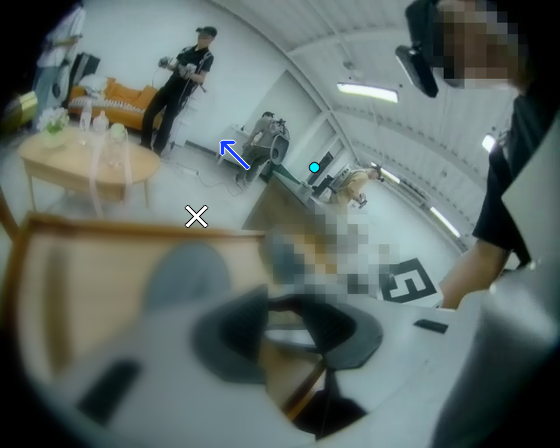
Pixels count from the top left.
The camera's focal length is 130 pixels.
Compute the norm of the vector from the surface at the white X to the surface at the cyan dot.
~4.043 m
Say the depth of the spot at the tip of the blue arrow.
~2.437 m
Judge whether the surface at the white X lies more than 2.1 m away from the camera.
nope
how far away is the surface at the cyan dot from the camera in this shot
~4.213 m
